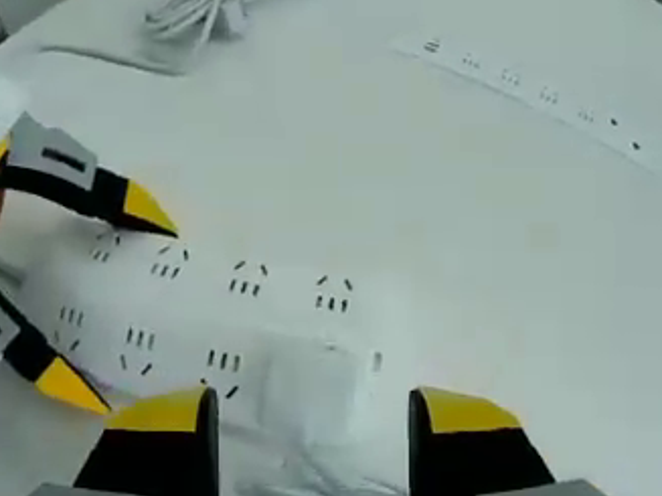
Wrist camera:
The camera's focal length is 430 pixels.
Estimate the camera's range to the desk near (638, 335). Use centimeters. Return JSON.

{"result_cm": 23}

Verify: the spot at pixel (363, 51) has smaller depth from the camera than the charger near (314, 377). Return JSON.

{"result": false}

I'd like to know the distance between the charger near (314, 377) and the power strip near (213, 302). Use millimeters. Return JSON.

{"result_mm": 61}

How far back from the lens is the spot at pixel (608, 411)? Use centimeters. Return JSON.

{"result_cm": 21}

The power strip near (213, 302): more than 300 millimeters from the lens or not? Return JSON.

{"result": false}

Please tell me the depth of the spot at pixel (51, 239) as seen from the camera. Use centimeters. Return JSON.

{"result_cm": 22}

